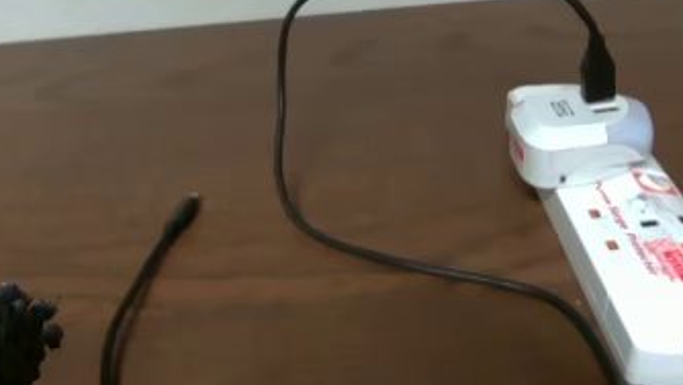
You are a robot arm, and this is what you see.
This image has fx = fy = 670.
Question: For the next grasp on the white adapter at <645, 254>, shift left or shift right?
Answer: Right.

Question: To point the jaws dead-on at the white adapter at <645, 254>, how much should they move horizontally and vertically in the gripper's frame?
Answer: 12.7 centimeters right; 11.0 centimeters down.

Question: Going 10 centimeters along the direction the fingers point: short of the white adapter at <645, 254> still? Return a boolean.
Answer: True

